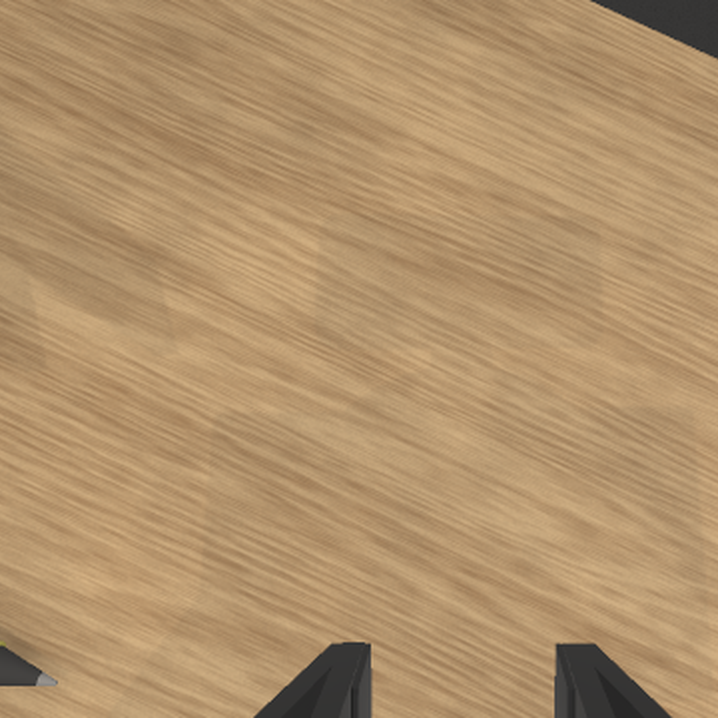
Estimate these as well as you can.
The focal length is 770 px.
[request] How far must the jaws travel forward to reach the level of point (268, 224)?
[reply] 0.10 metres in the pointing direction.
[request] Given the gripper's current pointing direction, how far ahead of the fingertips is point (429, 561)?
[reply] Looks like 0.07 metres.
[request] Verify: TCP axis passes within 0.043 metres of point (268, 224). Answer yes or no.
[reply] no
[request] I'm aiming for point (419, 717): left or right from here?
[reply] Left!
[request] How far ahead of the fingertips, along the gripper's axis, is point (419, 717)?
[reply] 0.06 metres ahead.
